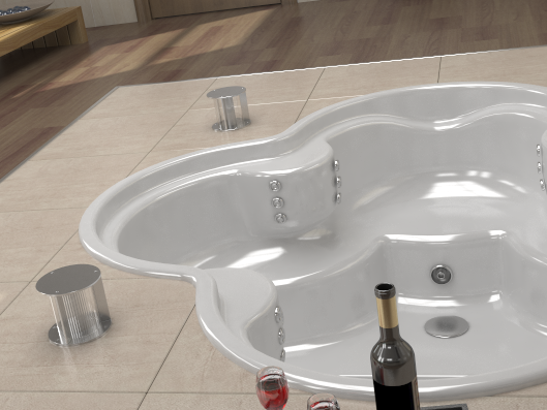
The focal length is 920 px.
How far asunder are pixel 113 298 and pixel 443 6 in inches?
128

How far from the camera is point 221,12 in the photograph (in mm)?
5777

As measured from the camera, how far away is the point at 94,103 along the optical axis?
406 cm

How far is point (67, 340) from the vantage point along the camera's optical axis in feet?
6.70

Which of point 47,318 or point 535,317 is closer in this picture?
point 47,318

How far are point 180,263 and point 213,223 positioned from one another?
0.18m

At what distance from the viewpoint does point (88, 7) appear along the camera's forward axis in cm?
597

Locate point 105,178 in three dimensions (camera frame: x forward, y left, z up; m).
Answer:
(3.09, 0.57, 0.09)

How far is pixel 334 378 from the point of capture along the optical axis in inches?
69.1

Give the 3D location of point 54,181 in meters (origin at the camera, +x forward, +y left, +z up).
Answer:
(3.14, 0.76, 0.08)

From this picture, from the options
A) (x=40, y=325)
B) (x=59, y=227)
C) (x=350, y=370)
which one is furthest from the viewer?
(x=350, y=370)

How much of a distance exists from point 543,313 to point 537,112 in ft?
2.32

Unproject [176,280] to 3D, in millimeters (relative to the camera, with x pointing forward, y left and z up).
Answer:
(2284, 243, -188)

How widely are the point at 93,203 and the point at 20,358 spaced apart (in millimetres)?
867

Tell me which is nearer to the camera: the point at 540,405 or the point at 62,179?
the point at 540,405

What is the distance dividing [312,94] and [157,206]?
0.98 meters

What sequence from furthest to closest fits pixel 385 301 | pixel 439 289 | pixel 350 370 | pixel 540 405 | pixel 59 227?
pixel 439 289
pixel 350 370
pixel 59 227
pixel 540 405
pixel 385 301

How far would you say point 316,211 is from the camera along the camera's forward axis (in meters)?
3.14

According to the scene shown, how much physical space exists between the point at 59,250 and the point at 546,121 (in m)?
1.70

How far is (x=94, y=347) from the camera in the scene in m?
2.03

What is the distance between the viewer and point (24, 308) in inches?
88.7

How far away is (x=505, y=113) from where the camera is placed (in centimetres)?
334
